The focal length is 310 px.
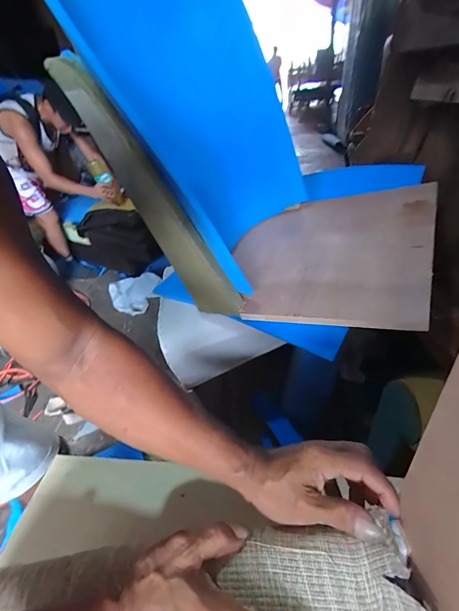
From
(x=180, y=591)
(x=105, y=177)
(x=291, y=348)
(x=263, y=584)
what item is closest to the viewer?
(x=180, y=591)

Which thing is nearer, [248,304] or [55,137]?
[248,304]

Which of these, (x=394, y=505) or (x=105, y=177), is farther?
(x=105, y=177)

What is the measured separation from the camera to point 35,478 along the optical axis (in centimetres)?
59.7

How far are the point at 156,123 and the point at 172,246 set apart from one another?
65.2cm

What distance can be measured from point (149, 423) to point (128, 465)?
30.8cm

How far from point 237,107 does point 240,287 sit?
562 mm

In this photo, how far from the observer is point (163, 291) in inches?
37.18

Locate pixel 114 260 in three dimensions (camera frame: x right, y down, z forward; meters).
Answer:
(-0.771, -0.304, 2.067)

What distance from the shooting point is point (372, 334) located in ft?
2.66

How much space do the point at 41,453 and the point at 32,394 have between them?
1029mm

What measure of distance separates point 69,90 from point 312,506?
651 mm

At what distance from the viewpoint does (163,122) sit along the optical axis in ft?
3.43

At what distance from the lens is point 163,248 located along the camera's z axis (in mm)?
687

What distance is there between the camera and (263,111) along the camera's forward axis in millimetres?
835

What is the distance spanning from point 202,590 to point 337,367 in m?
0.79

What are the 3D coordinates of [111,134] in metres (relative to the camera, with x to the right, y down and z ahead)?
(-0.198, -0.287, 0.518)

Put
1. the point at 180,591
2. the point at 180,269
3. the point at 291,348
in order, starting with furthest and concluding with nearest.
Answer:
the point at 291,348 > the point at 180,269 > the point at 180,591

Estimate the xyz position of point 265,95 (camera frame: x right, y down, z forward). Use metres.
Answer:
(0.091, -0.533, 0.780)

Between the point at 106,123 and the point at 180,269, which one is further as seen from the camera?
the point at 180,269

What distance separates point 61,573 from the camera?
301mm

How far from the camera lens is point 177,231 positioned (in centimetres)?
60.9

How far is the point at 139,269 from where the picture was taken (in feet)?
6.69
